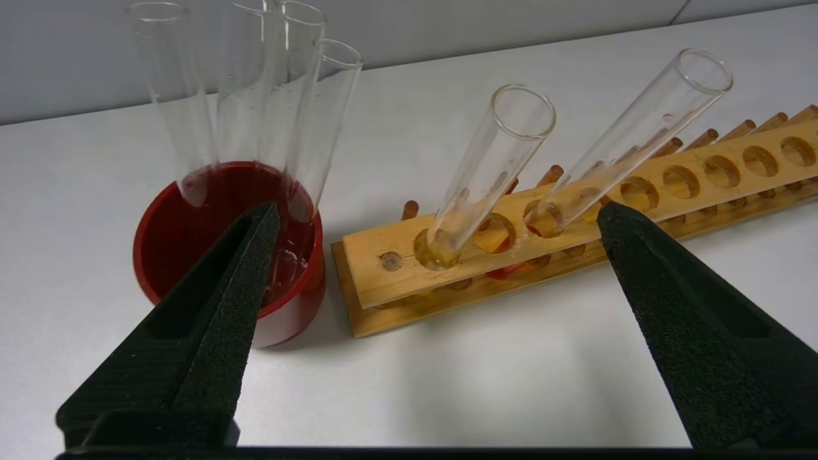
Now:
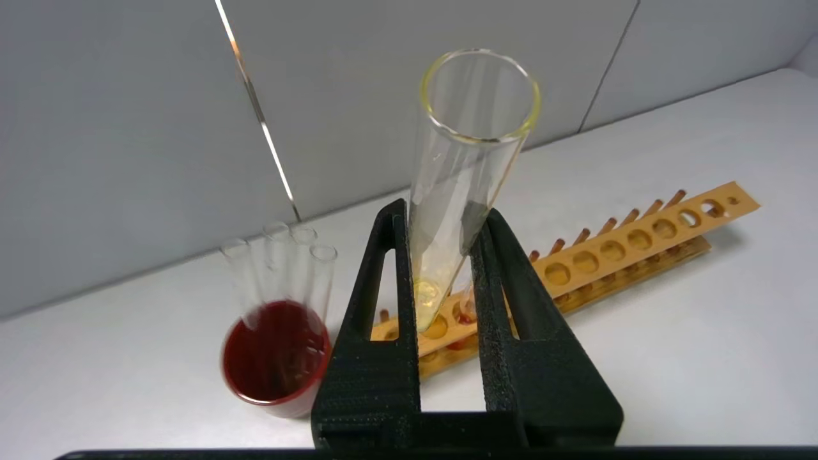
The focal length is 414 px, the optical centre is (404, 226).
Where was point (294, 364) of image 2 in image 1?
[260, 269]
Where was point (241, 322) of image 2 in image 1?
[176, 191]
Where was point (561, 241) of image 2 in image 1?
[679, 141]
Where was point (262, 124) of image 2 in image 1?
out of view
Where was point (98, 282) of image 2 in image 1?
out of view
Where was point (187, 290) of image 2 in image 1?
[112, 150]
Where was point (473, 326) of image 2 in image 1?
[555, 240]
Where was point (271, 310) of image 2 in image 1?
[229, 175]
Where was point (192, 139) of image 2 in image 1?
out of view
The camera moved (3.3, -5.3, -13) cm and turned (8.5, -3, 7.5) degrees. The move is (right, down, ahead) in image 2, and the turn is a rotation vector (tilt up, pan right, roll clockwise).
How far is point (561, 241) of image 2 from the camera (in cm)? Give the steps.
Match in image 1: (679, 141)
Lens distortion: small
Without the rotation = (679, 141) rotated by (-8.5, 3, -7.5) degrees = (694, 165)
Disparity in x = 694 - 561 = 133 px
Pixels from centre = 694 - 404 = 290 px
Depth = (focal length · move right - pixels from centre · move ahead) / disparity = (414 · 3.3 - 290 · (-13)) / 133 = (1366.2 - (-3770)) / 133 = 5136.2 / 133 = 38.6 cm
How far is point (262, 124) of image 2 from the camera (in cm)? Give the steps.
Match in image 1: out of view, so can't triangulate
Depth ≈ 37.1 cm
